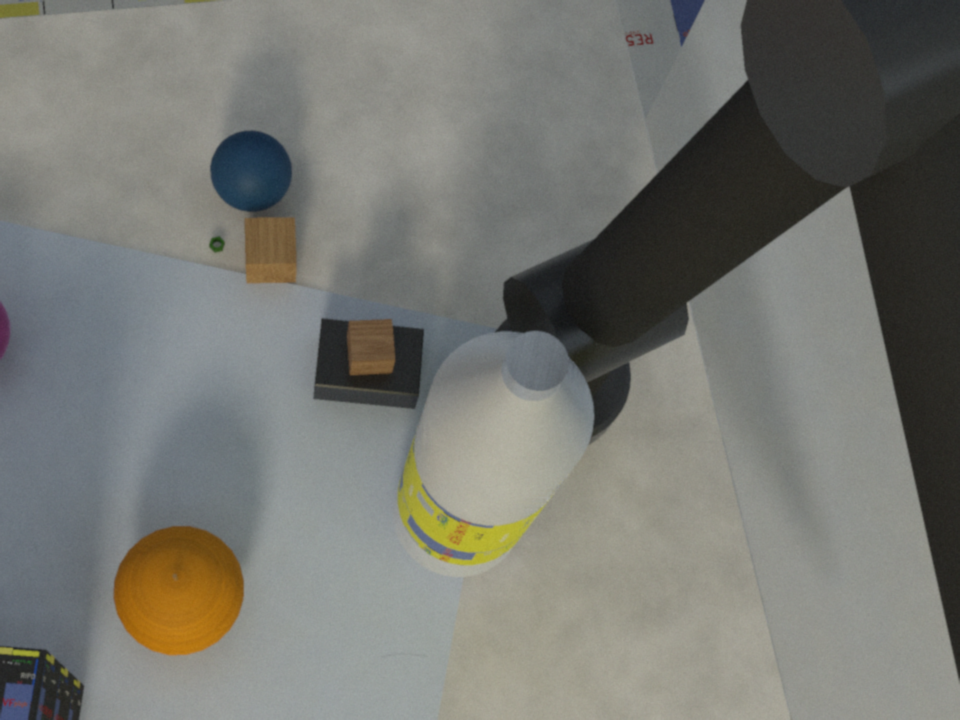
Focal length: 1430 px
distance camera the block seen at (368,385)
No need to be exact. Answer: 95 cm
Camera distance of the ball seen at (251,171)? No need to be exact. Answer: 97 cm
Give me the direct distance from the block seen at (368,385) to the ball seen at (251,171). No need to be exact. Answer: 17 cm
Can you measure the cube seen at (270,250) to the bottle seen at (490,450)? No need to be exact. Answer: 32 cm
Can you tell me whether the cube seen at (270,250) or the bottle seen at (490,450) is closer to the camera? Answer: the bottle
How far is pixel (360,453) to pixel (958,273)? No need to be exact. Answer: 55 cm
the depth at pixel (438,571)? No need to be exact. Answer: 94 cm
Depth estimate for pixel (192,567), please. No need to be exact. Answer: 86 cm
